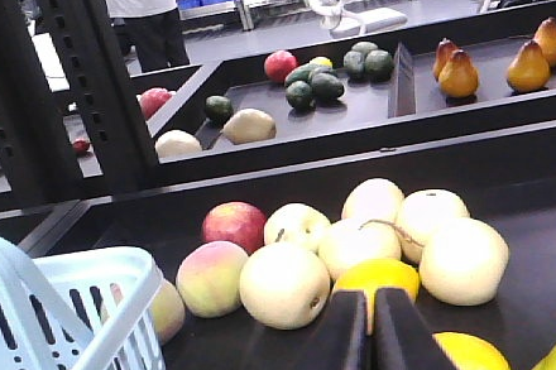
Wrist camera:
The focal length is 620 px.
In the left-right direction, how far is the yellow round fruit at 482,363 from the fingers? No need to be exact.
Right: 0.08 m.
The yellow round fruit at 482,363 is how far from the camera? No need to be exact.
0.44 m.
The yellow round fruit at 482,363: how far above or below the gripper axis, as the wrist camera sees it? No need to be exact.
Down: 0.21 m.
